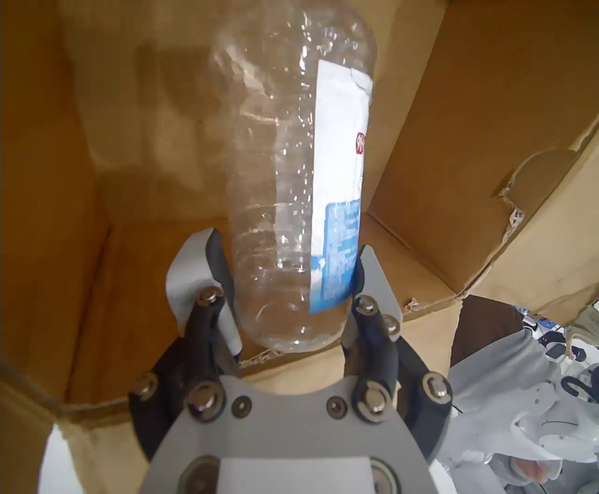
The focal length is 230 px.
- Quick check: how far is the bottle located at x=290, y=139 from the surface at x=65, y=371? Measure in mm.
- Roughly 142mm.
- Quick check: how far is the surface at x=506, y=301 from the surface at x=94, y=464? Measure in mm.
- Roughly 338mm.
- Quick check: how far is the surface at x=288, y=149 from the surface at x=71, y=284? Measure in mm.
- Roughly 134mm.
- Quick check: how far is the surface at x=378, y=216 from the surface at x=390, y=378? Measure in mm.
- Roughly 268mm.
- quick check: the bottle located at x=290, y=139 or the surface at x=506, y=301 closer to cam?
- The bottle located at x=290, y=139.
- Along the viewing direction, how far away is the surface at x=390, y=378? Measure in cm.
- Roughly 6.5cm.
